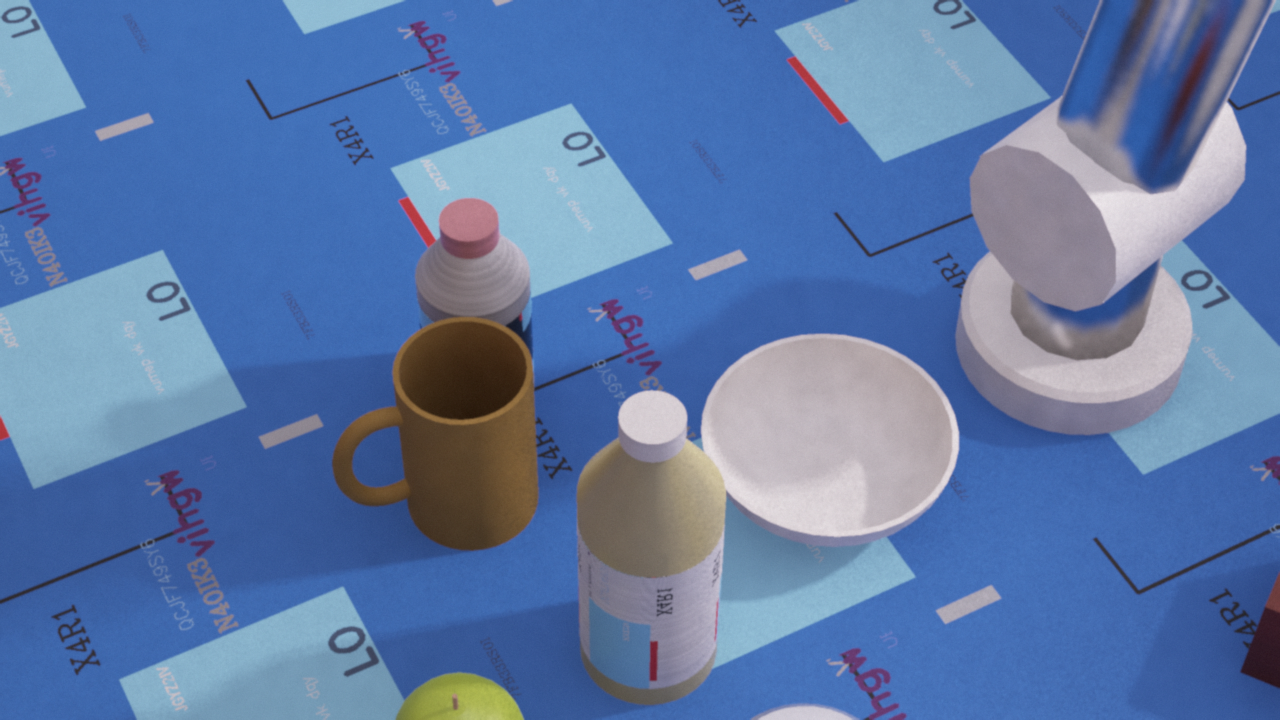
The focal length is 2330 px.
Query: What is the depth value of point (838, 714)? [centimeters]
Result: 109.5 centimeters
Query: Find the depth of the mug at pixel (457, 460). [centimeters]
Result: 113.9 centimeters
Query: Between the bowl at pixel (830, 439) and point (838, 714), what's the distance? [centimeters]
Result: 19.1 centimeters
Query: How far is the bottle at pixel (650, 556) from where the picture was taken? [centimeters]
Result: 104.2 centimeters
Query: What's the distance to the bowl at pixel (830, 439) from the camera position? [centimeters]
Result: 124.0 centimeters
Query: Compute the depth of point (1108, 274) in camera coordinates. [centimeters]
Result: 113.9 centimeters
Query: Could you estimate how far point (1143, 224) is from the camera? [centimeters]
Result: 113.4 centimeters
